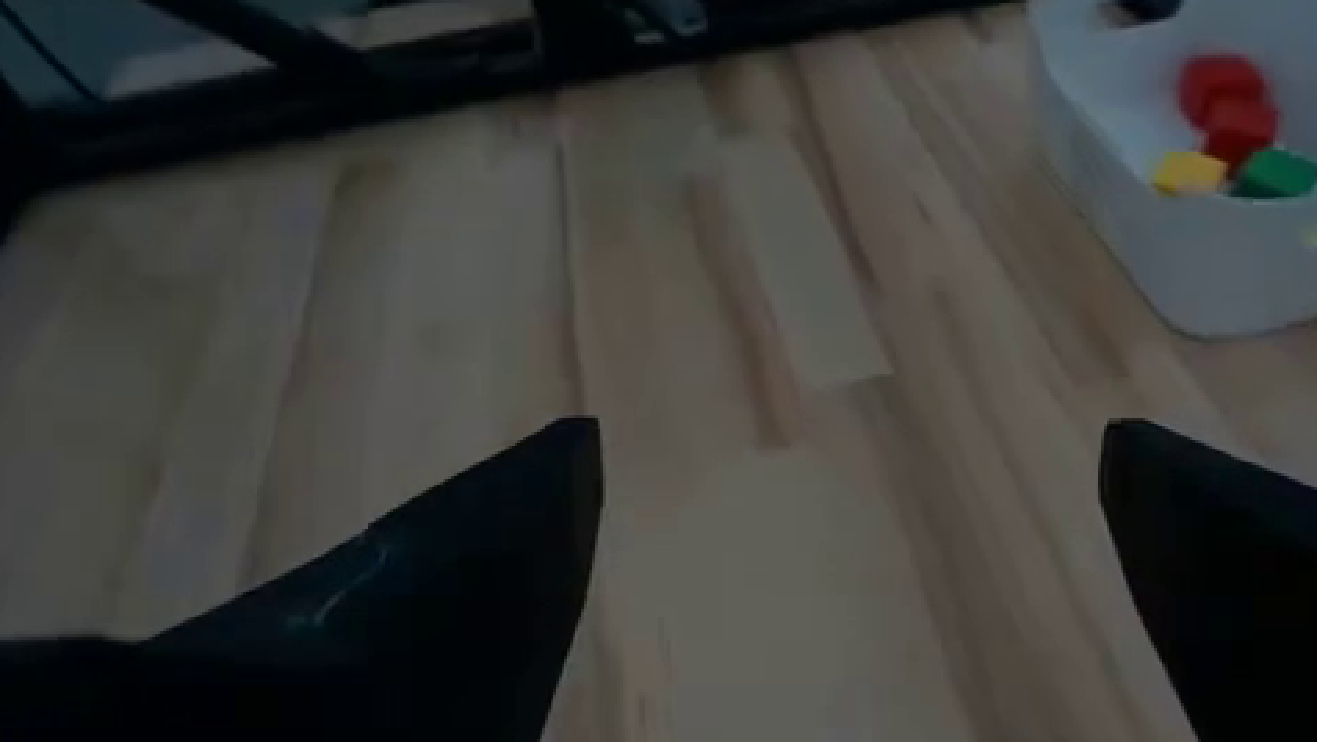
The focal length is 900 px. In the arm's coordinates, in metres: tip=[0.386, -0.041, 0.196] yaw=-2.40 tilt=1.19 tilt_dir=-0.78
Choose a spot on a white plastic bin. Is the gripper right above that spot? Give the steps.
White plastic bin: at (1249, 267)
Going straight down, the gripper lands: below the image
Error right in the image ≈ 0.158 m
Error up in the image ≈ 0.204 m
Image right, in the arm's axes = (cos(yaw), sin(yaw)) = (cos(-2.40), sin(-2.40)) = (-0.737, -0.675)
Image up, in the arm's axes = (-sin(yaw), cos(yaw)) = (0.675, -0.737)
Move = error right · image right + error up · image up = 0.158 · (-0.737, -0.675) + 0.204 · (0.675, -0.737) = (0.021, -0.257) m
Target = tip + move = (0.386, -0.041) + (0.021, -0.257) = (0.407, -0.298) m
Distance to move = √(0.021² + (-0.257)²) = 0.258 m
Lined up (within 0.02 m)? 0.258 ≥ 0.02, so no
